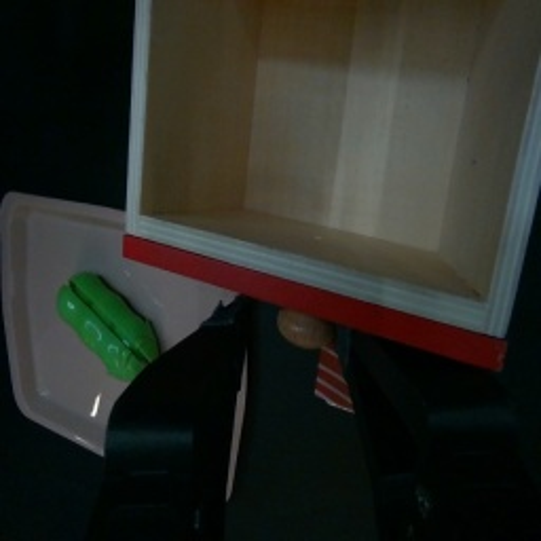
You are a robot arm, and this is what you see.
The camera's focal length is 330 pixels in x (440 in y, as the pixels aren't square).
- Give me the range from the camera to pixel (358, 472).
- approximately 17.5cm
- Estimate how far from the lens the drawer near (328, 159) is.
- approximately 14.6cm
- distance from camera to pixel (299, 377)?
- approximately 18.0cm
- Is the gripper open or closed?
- The gripper is open, with a gap between its two fingers.
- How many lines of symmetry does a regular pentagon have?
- A regular pentagon has five lines of symmetry.
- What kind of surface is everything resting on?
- The things are on a dark, nearly black surface.
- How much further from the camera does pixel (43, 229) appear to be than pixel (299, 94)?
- approximately 8.7cm
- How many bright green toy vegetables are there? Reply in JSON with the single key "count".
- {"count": 1}
